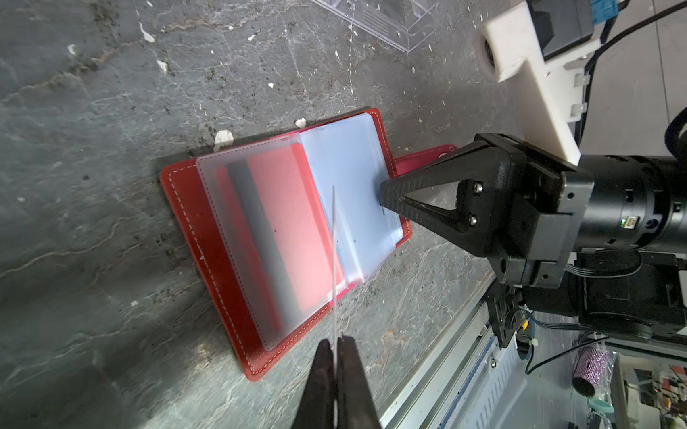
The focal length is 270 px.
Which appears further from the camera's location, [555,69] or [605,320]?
[605,320]

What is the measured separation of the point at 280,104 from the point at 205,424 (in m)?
0.158

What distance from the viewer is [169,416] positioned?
0.381ft

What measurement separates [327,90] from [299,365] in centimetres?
16.6

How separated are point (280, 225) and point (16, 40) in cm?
11.7

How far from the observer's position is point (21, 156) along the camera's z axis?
0.091 meters

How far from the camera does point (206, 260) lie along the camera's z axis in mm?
120

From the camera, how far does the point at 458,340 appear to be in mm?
286

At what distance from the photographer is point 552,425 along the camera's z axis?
46.3cm

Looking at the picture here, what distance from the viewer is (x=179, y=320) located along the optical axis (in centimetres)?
12.1

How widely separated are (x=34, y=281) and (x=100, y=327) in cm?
2.6

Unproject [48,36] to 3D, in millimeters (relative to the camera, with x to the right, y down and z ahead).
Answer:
(-110, -62, 96)

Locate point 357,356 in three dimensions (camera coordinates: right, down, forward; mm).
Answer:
(4, 40, 84)

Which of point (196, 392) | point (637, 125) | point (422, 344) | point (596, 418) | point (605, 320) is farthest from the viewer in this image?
point (596, 418)

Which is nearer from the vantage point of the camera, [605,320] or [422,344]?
[422,344]

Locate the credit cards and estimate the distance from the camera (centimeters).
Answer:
(334, 267), 17.0 centimeters

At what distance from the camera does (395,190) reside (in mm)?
193

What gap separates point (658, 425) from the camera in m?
0.925
